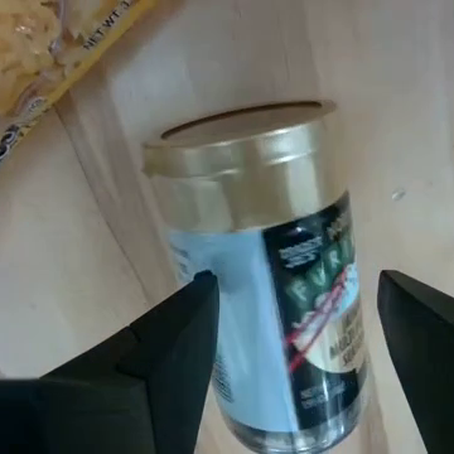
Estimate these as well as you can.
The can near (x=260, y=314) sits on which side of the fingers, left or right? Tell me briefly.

Left for the can near (x=260, y=314).

